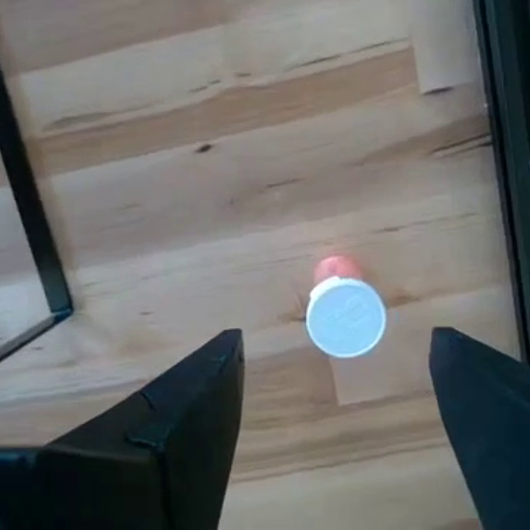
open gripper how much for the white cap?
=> 0.026 meters
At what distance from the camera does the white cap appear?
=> 0.159 meters
